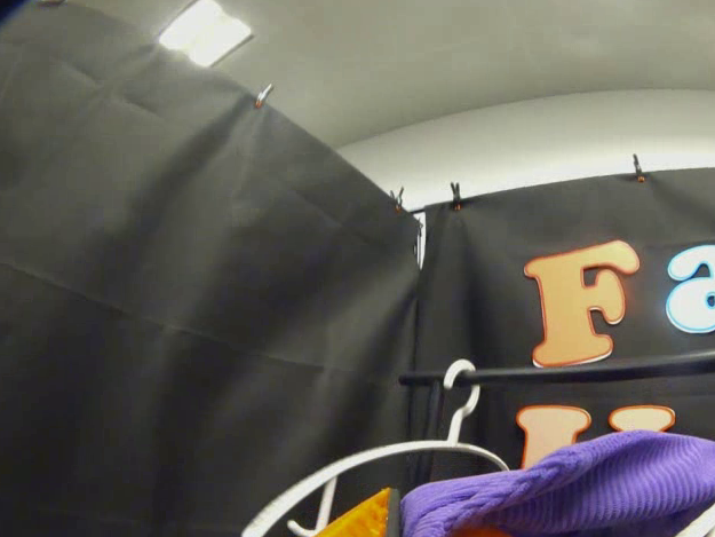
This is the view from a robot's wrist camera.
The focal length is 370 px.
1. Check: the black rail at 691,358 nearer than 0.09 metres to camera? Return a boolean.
false
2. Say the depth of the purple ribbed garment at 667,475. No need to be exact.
~0.08 metres
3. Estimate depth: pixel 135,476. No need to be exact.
~0.38 metres
